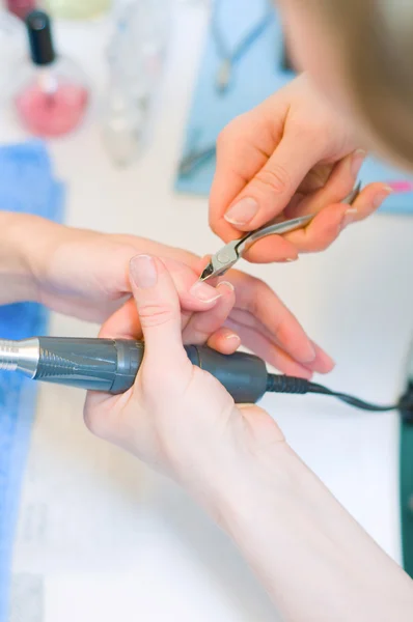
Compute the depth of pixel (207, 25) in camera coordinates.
673 millimeters.
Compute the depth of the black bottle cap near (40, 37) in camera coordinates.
582 millimeters.
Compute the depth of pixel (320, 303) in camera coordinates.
563 millimeters.
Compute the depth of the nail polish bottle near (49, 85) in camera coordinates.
633 millimeters.
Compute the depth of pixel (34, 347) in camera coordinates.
439 millimeters.
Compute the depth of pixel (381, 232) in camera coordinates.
584 millimeters.
